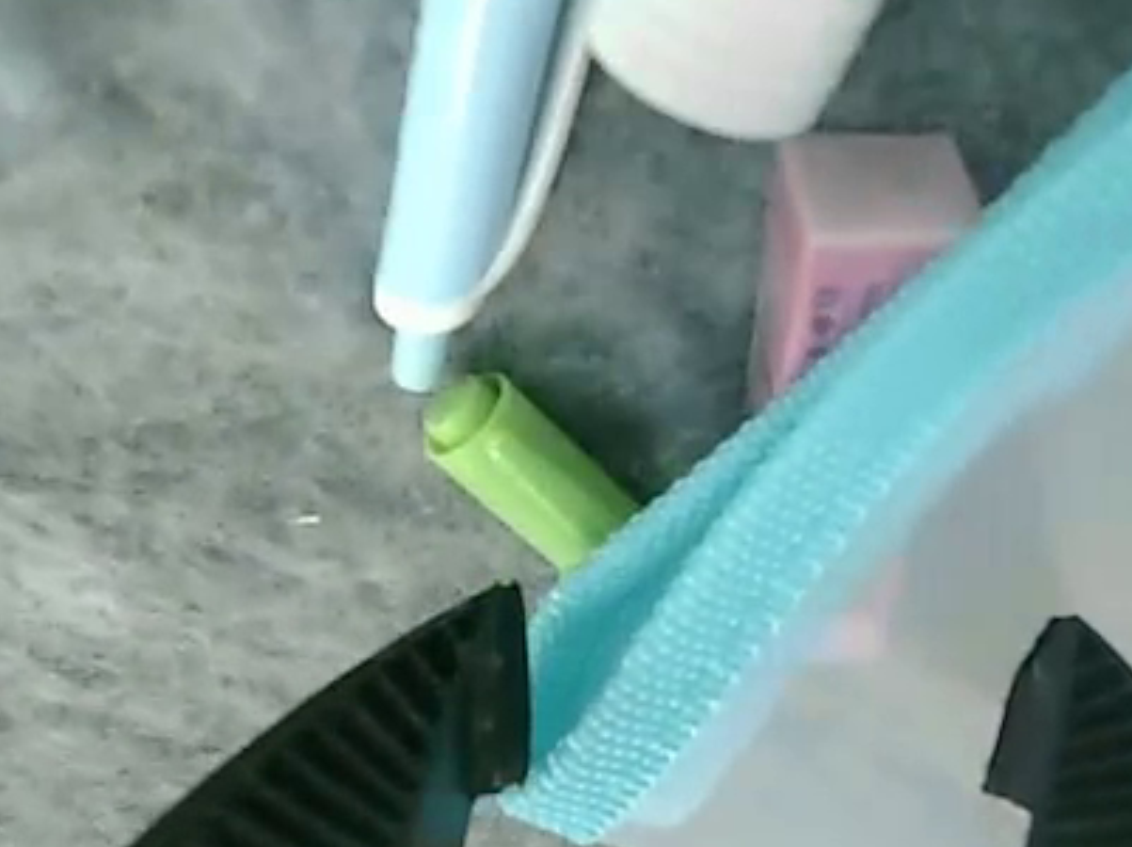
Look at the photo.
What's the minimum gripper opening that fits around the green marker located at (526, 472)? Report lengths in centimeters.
1.1 centimeters.

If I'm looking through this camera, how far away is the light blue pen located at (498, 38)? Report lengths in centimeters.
9.9 centimeters.

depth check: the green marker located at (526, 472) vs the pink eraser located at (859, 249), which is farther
The green marker.

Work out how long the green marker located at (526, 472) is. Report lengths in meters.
0.023 meters.

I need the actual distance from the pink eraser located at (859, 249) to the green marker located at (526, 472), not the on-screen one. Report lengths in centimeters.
4.1 centimeters.

